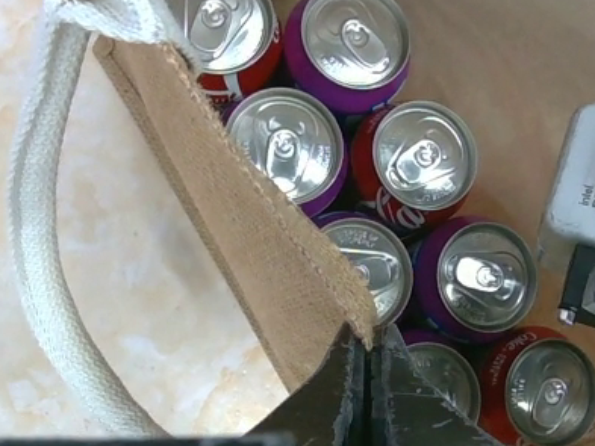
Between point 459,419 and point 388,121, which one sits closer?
point 459,419

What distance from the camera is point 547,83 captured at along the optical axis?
0.26 meters

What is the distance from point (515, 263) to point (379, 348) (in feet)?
0.59

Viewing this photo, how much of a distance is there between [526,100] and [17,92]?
0.29m

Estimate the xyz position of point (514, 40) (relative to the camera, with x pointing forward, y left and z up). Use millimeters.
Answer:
(262, -97, 83)

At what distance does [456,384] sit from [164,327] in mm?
179

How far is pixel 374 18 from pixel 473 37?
0.05 meters

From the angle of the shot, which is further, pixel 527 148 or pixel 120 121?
pixel 120 121

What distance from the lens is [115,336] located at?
0.35 meters

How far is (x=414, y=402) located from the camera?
90mm

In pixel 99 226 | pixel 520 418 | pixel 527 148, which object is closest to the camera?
pixel 520 418

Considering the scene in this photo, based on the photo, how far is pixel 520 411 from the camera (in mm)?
263

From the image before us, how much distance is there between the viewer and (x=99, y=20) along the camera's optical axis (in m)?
0.12

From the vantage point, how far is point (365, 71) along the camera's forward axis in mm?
273

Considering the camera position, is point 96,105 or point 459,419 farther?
point 96,105

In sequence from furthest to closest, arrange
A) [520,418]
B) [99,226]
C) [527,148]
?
[99,226] > [527,148] > [520,418]

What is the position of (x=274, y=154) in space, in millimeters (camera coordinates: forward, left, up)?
(267, 9, 30)

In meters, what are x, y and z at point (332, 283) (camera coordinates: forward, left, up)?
(0.138, -0.008, -0.014)

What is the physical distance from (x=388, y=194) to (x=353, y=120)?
0.04 meters

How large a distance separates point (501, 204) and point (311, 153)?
0.362 ft

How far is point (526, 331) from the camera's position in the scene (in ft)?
0.91

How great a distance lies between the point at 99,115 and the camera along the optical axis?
373 millimetres

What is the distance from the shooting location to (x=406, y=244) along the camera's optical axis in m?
0.29
